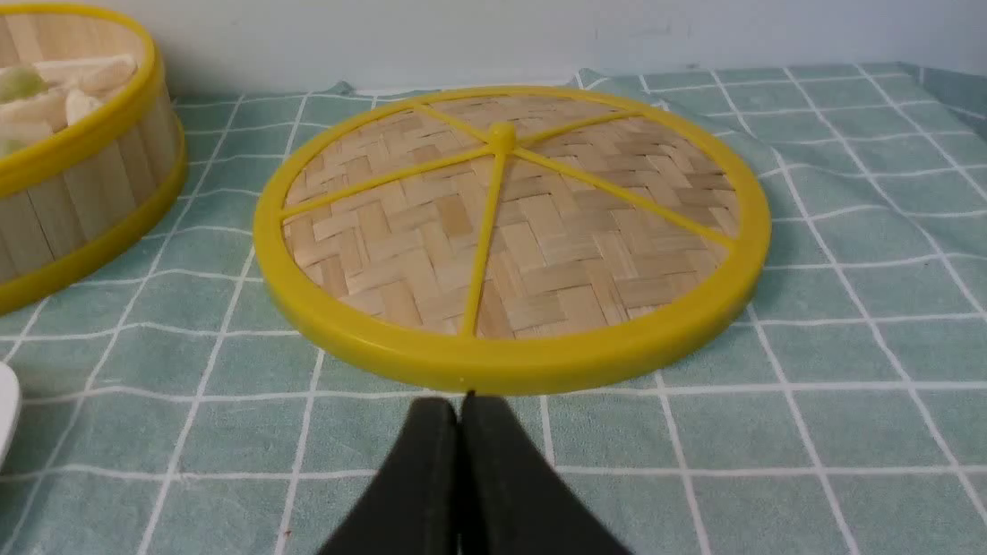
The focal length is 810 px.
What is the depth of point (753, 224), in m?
0.359
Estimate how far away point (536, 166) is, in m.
0.399
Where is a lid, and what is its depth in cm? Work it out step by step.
Position in the image: (513, 234)
Endpoints: (254, 241), (768, 241)
Size in pixels = 768 - 254 = 514 px
Actual size ~ 22.7 cm
Distance = focal length * actual size / size in pixels = 810 * 22.7 / 514 = 35.8 cm
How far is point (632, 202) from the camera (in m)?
0.373
